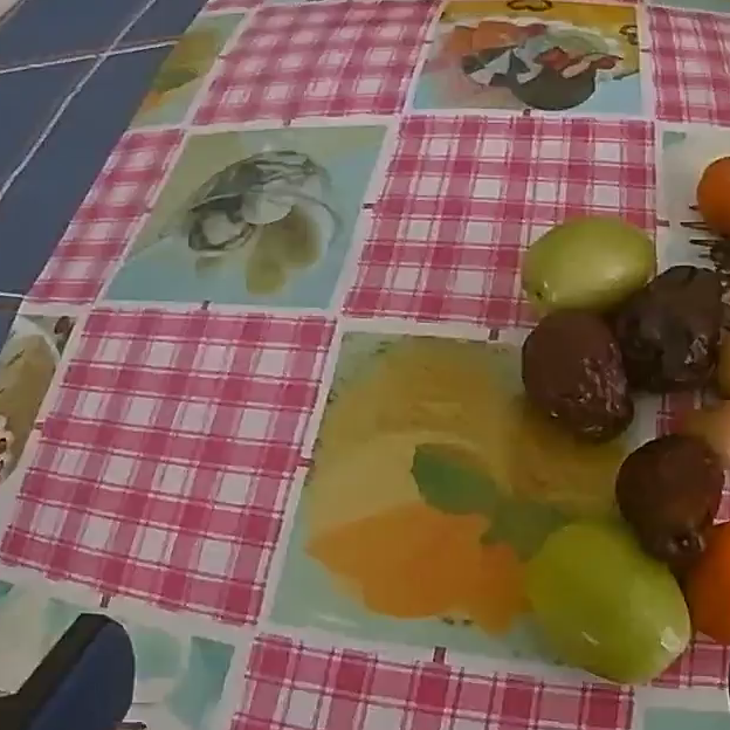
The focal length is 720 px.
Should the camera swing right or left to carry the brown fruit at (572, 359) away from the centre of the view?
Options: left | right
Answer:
left
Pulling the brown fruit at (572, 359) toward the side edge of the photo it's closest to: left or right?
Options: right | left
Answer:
right
